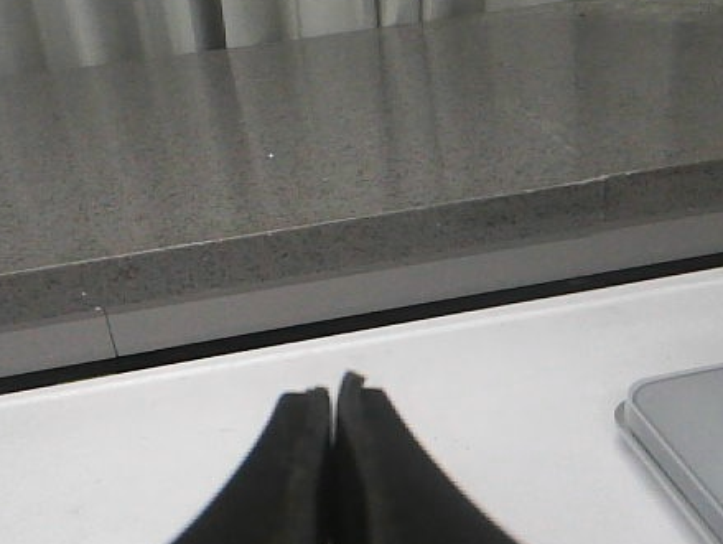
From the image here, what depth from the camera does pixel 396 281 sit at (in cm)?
61.0

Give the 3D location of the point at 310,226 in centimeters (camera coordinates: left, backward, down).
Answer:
(3.6, -56.7, -3.2)

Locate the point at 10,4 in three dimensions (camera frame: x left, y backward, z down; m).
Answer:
(0.469, -1.062, -0.357)

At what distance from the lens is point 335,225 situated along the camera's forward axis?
0.569 m

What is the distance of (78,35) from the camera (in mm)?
1078

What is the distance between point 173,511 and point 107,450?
7.8 centimetres

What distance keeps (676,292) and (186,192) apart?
0.388m

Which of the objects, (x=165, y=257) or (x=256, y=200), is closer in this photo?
(x=165, y=257)

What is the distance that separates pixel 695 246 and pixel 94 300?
1.515 ft

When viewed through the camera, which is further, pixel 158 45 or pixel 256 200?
pixel 158 45

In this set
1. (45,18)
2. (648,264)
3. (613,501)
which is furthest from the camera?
(45,18)

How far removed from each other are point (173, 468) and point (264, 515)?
0.442 meters

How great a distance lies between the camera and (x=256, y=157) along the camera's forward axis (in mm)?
704

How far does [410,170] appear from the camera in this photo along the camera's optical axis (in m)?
0.641

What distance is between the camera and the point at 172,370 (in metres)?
0.592

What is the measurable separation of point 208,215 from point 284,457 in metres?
0.517

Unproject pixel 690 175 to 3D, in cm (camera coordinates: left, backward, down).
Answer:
(-24.2, -60.5, -7.1)

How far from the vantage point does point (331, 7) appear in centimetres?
112.1

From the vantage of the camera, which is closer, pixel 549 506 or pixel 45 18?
pixel 549 506

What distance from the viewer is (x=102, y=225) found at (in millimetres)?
603

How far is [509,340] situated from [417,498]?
514 millimetres

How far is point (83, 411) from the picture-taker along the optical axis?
55.8 centimetres

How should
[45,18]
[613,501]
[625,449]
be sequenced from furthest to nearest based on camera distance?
1. [45,18]
2. [625,449]
3. [613,501]
